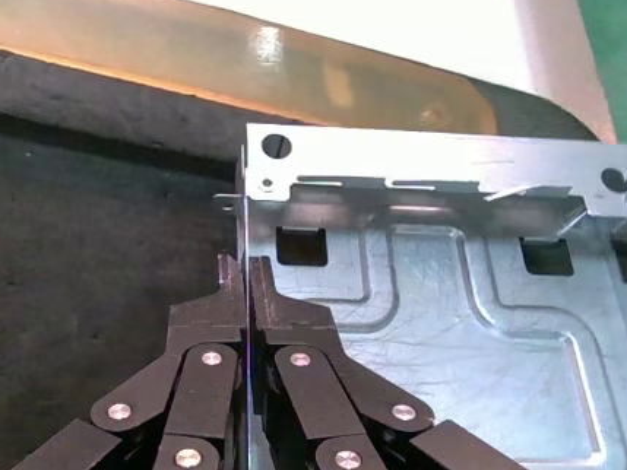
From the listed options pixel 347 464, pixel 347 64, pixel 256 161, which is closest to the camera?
pixel 347 464

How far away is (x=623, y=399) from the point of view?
177 mm

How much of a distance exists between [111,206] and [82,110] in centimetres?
2.8

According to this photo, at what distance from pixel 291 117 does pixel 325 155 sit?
3.9cm

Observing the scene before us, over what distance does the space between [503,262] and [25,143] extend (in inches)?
5.35

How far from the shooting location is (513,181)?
0.182m

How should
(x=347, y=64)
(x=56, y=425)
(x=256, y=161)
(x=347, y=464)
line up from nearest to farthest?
1. (x=347, y=464)
2. (x=56, y=425)
3. (x=256, y=161)
4. (x=347, y=64)

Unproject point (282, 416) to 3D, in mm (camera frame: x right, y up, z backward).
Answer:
(-5, -31, -109)

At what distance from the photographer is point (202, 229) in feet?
0.589

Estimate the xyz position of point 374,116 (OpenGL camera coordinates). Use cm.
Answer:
(2.0, 4.0, -22.5)

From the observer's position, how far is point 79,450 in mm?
84

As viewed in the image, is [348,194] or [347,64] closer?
[348,194]

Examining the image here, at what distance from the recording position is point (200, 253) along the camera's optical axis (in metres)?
0.176

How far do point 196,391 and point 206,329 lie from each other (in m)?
0.023

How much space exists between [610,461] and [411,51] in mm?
192

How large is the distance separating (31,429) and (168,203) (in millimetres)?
72

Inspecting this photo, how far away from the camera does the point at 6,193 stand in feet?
0.505

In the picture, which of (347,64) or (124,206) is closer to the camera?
(124,206)

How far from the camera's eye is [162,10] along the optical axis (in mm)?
201

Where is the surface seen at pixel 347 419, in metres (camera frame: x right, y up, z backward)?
(0.005, -0.028, -0.098)

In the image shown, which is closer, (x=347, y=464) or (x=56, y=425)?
(x=347, y=464)

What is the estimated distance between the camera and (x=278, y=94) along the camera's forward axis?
8.19 inches

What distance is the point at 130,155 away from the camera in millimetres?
177
